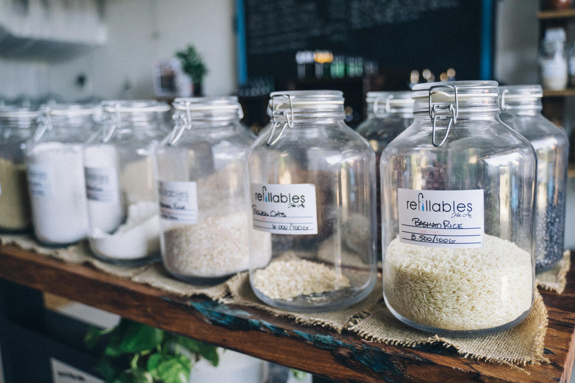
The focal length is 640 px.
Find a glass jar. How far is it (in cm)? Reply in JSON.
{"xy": [457, 213], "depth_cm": 70.0}
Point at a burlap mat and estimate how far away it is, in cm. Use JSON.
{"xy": [473, 347], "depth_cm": 71.1}
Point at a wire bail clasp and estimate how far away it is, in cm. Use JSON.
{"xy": [436, 109], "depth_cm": 72.8}
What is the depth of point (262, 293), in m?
0.866
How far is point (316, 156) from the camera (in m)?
0.840
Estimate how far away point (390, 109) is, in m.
0.979
